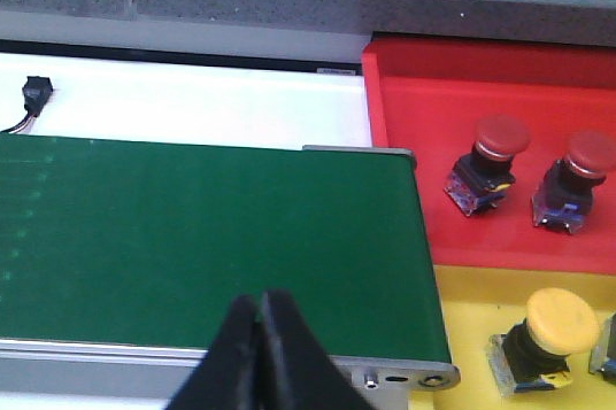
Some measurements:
Could a parallel gripper set to 9 cm close around the yellow button at pixel (563, 327)? Answer yes or no.
Yes

